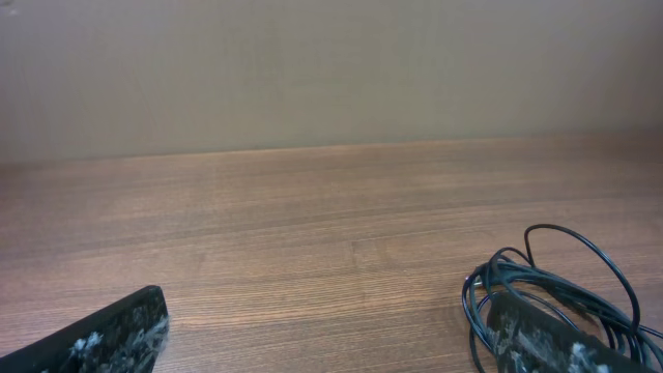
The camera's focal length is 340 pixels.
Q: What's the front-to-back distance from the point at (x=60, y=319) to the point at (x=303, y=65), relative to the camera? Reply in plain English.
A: The depth gap between the point at (x=60, y=319) and the farther point at (x=303, y=65) is 26.5 centimetres.
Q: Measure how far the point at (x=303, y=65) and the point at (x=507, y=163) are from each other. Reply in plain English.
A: The segment joining the point at (x=303, y=65) and the point at (x=507, y=163) has a length of 38.0 centimetres.
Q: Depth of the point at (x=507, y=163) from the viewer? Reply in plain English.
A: Looking through the camera, the point at (x=507, y=163) is about 56.4 centimetres away.
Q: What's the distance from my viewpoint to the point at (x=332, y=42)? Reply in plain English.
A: The image puts the point at (x=332, y=42) at a depth of 54.9 centimetres.
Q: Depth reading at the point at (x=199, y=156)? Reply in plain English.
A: The camera sees the point at (x=199, y=156) at a depth of 58.9 centimetres.
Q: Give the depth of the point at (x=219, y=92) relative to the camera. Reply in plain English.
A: The image puts the point at (x=219, y=92) at a depth of 56.6 centimetres.
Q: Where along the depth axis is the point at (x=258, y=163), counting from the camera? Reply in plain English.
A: The camera depth at the point at (x=258, y=163) is 56.8 centimetres.
